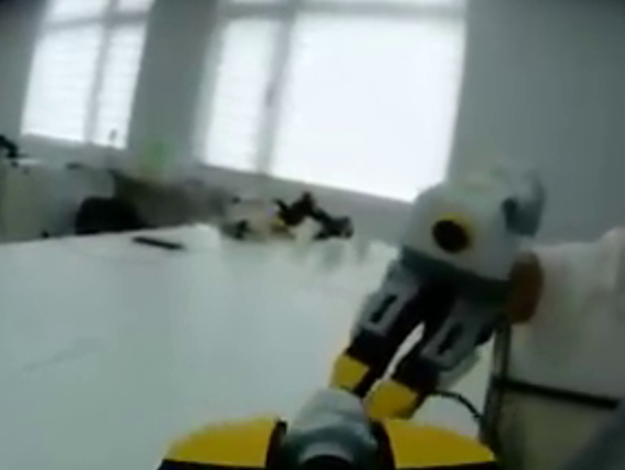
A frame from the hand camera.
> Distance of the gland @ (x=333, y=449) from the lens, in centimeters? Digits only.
9.4
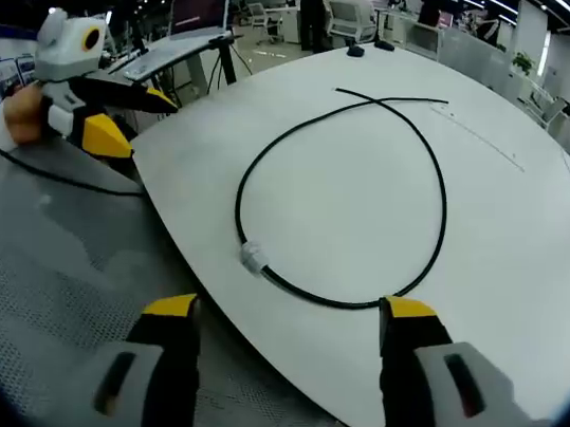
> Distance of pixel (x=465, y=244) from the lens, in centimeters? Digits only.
21.5
